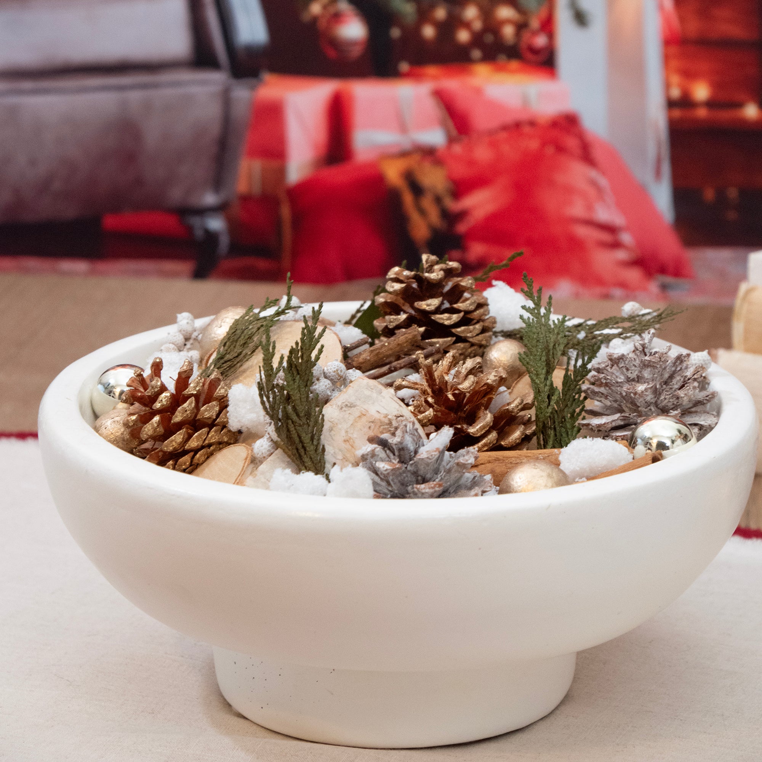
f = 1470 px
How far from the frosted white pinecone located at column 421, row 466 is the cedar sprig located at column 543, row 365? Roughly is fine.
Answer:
118 millimeters
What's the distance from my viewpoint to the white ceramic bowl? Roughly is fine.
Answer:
544 millimeters
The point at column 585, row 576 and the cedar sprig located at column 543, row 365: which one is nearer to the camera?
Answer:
The point at column 585, row 576
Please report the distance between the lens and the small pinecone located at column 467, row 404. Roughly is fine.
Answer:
637 millimeters
